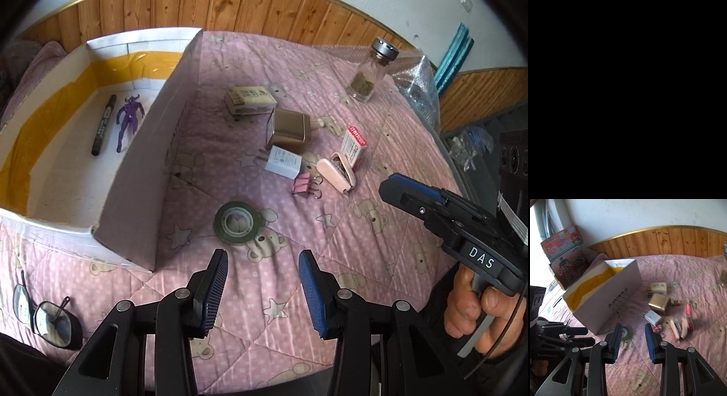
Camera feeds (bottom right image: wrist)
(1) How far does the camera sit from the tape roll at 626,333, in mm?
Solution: Approx. 266 millimeters
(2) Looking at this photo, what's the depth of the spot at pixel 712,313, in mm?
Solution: Approx. 200 millimeters
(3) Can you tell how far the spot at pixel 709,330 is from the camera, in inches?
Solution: Approx. 6.8 inches
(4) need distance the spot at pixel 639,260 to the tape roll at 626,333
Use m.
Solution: Approx. 0.550 meters
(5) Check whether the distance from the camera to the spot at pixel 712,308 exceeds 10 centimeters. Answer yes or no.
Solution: Yes
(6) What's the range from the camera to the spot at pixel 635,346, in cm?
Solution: Approx. 22.7 centimeters
